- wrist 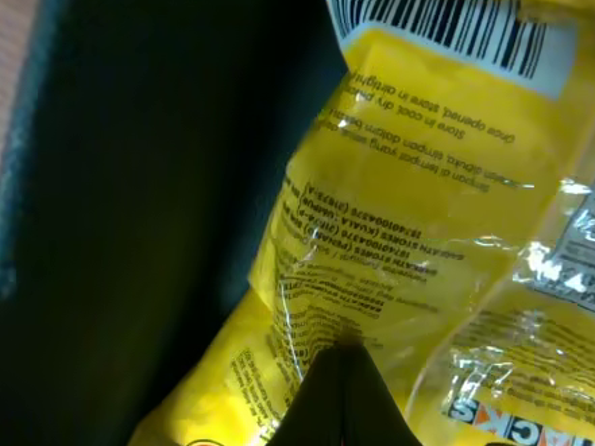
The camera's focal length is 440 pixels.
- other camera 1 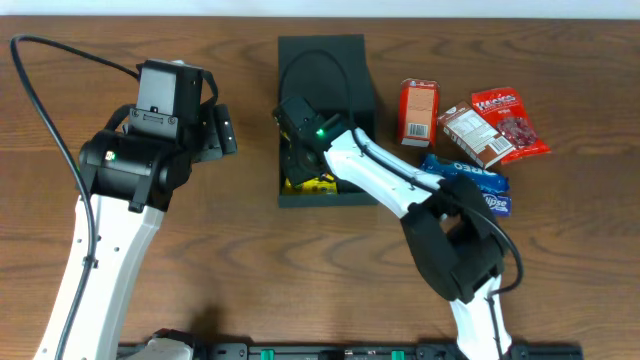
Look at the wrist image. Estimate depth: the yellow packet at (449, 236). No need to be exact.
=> about 76 millimeters
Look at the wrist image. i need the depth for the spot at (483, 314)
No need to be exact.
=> about 83 millimeters
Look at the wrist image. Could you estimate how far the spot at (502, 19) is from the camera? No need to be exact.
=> about 67 millimeters
